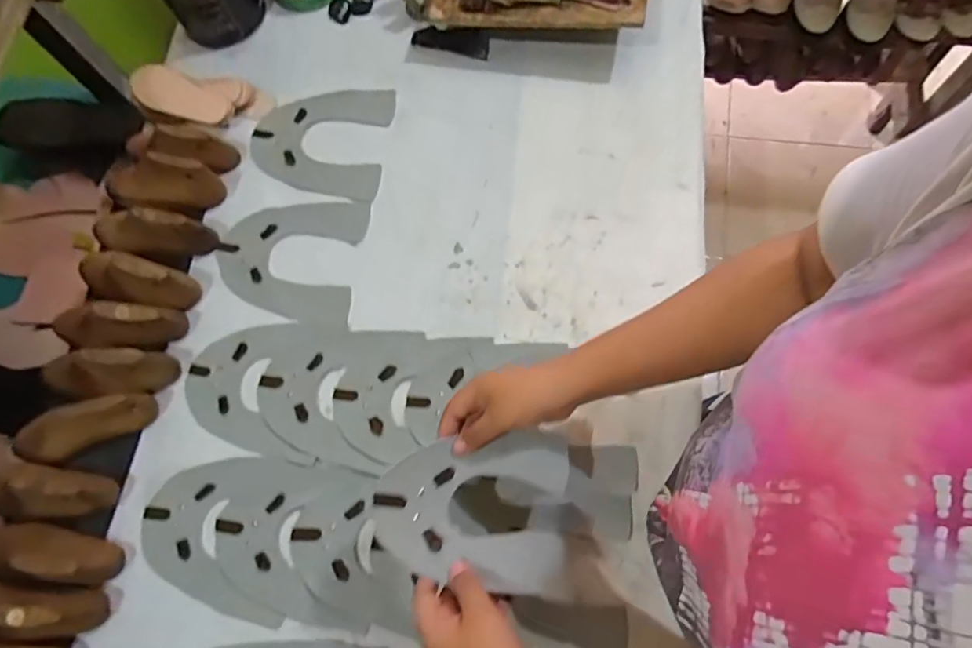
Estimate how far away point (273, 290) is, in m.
0.566
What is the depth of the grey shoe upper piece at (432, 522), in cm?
41.3
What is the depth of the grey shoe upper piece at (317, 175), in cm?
60.8
